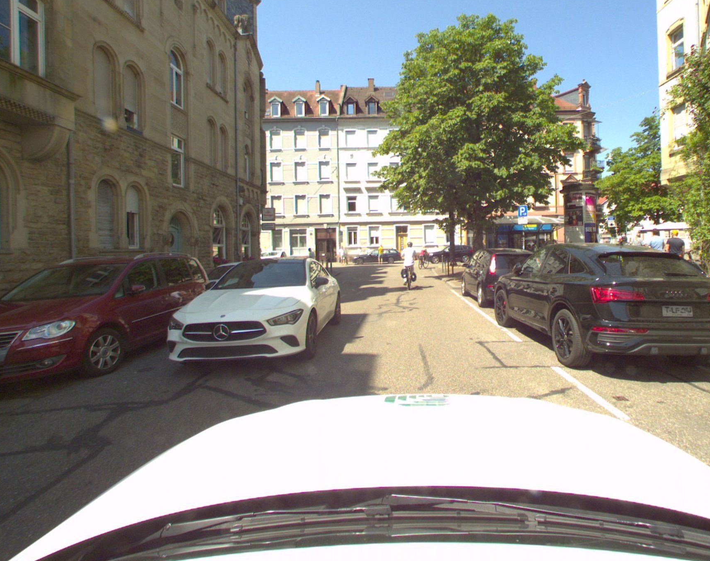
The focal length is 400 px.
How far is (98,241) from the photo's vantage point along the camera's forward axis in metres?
12.5

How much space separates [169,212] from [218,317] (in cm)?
1231

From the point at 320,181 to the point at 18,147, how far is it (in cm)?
3496

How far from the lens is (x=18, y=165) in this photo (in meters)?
10.0

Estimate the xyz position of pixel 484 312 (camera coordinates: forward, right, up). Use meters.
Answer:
(9.49, 3.18, -0.77)

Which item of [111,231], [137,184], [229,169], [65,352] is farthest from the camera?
[229,169]

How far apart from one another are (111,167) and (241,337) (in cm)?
1048

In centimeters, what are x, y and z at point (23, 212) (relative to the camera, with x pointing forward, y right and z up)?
(1024, -744, 159)

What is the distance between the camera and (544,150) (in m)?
13.8

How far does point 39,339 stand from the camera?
5.34 m

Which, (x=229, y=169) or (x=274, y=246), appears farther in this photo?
(x=274, y=246)

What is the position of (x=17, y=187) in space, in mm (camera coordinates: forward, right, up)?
(10096, -7488, 2137)

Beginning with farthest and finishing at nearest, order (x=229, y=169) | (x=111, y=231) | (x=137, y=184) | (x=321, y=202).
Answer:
1. (x=321, y=202)
2. (x=229, y=169)
3. (x=137, y=184)
4. (x=111, y=231)

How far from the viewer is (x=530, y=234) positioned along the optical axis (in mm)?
23529

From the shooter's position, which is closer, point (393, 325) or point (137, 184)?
point (393, 325)

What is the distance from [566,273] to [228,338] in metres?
4.46

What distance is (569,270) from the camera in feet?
17.0

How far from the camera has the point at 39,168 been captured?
1059 cm

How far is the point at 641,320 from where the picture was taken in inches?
164

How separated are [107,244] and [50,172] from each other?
9.24 ft

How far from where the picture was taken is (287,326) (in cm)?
535

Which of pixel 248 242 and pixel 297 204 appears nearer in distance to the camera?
pixel 248 242

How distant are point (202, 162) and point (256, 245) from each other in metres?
7.32
